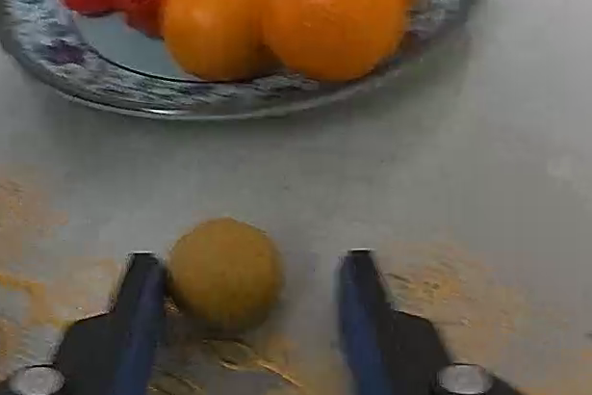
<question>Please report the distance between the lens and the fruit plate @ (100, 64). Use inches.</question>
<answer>Maybe 7.0 inches.</answer>
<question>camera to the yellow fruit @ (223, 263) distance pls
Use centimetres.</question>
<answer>It's about 11.2 centimetres away.</answer>
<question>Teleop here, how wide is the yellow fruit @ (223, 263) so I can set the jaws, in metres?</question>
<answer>Approximately 0.023 metres.</answer>
